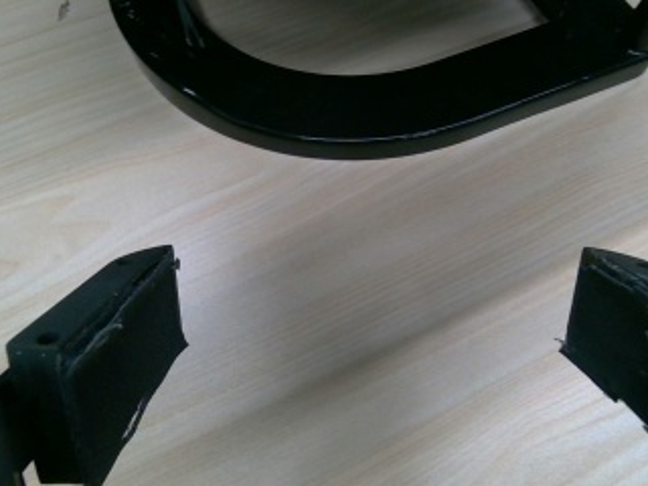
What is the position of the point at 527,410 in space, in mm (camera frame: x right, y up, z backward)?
(74, -61, -158)

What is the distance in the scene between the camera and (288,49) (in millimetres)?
229

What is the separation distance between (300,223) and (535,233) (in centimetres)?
10.0

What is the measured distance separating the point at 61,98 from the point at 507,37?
0.737ft

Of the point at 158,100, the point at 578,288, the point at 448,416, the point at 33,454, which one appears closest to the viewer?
the point at 33,454

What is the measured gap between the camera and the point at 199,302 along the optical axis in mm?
181

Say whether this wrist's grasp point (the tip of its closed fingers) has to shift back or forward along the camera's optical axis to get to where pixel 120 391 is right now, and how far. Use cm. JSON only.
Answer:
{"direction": "back", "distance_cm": 4.0}

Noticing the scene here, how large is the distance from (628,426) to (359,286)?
10.9cm

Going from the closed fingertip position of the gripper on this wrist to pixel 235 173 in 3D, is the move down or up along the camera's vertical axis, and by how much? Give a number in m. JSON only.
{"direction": "up", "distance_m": 0.040}

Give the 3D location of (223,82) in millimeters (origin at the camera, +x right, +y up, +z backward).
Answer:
(-46, 75, -205)

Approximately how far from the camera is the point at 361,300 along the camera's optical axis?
0.18 meters

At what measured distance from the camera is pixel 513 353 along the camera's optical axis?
0.17 m

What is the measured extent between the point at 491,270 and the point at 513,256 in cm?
1.2

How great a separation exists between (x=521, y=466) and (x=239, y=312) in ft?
0.39

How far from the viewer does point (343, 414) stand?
161mm

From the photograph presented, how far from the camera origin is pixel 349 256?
184mm

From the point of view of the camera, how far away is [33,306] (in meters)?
0.18

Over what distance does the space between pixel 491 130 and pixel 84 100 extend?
202 mm

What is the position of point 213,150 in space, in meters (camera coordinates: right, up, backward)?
(-0.052, 0.043, -0.208)

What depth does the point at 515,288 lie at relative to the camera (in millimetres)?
174

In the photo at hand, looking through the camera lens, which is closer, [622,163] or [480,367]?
[480,367]

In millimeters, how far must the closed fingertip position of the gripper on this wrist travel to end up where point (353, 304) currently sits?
66

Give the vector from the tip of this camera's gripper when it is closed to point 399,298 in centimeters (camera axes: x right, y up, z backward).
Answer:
(1.9, -1.5, -6.3)

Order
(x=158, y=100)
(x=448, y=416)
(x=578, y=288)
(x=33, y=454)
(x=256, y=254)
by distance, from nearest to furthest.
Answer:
1. (x=33, y=454)
2. (x=578, y=288)
3. (x=448, y=416)
4. (x=256, y=254)
5. (x=158, y=100)

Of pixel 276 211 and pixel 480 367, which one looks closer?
pixel 480 367

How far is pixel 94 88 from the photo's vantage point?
22.8 centimetres
